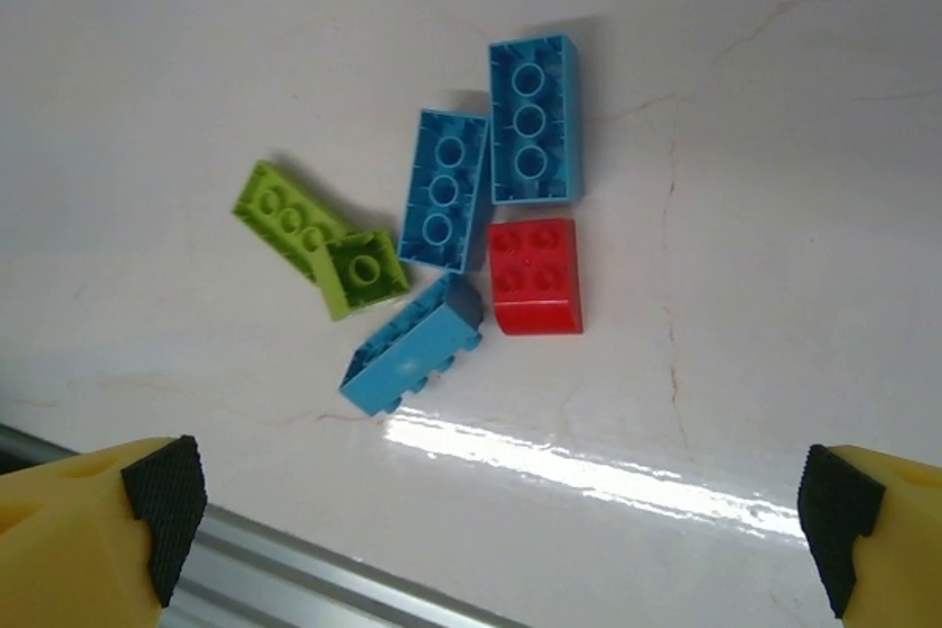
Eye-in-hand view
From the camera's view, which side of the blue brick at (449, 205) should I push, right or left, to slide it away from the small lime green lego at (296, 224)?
left
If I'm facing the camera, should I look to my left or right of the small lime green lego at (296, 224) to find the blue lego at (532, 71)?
left
